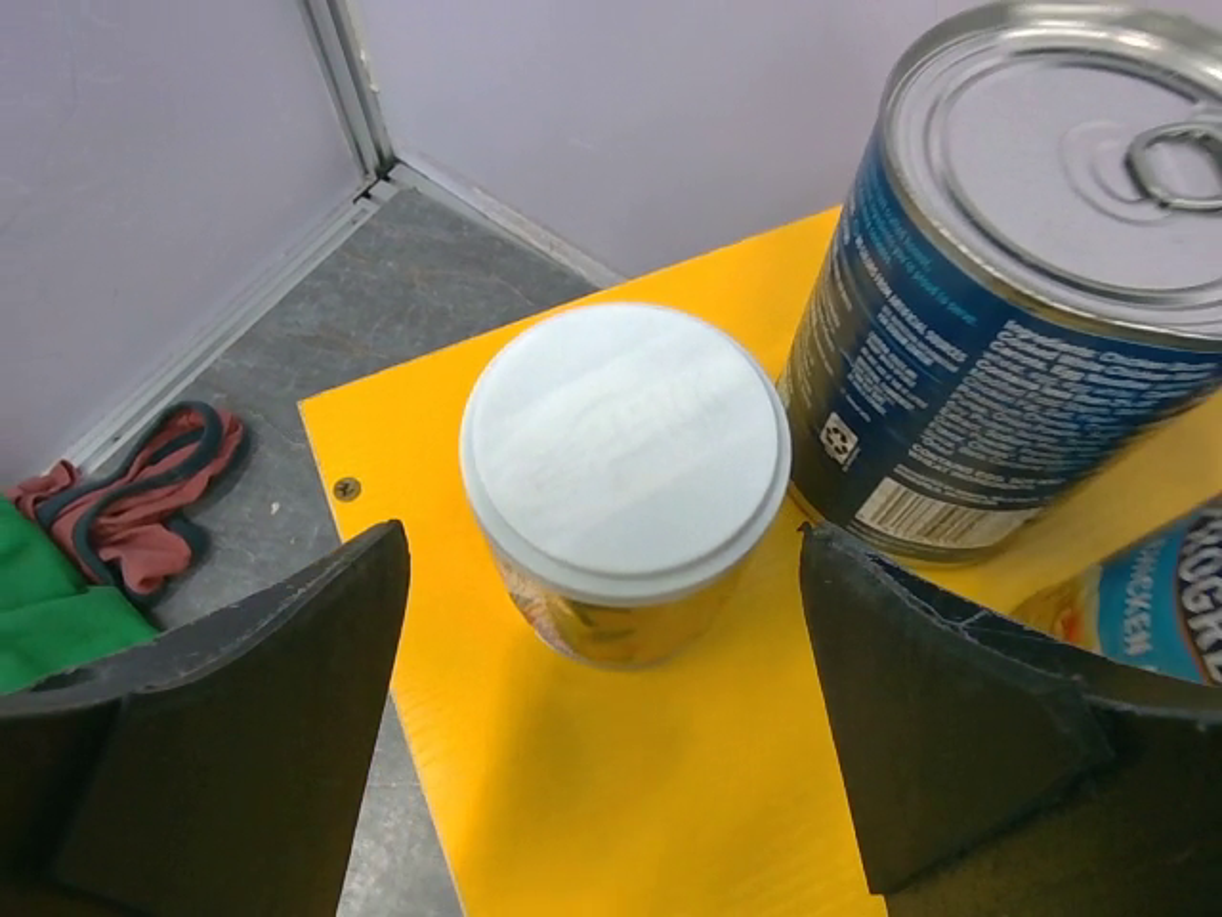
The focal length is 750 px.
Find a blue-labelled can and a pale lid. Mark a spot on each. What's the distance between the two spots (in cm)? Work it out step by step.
Blue-labelled can: at (1016, 306), depth ≈ 12.0 cm
Pale lid: at (625, 447), depth ≈ 14.6 cm
Difference across the image ≈ 6.7 cm
Depth difference = 14.6 - 12.0 = 2.6 cm
Straight-line distance = √(difference across the image² + depth difference²) = √(6.7² + 2.6²) = 7.2 cm
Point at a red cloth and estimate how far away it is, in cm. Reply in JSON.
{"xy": [128, 535], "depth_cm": 55.4}
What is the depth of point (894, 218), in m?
0.133
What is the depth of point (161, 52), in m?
0.565
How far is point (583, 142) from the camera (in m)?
0.596
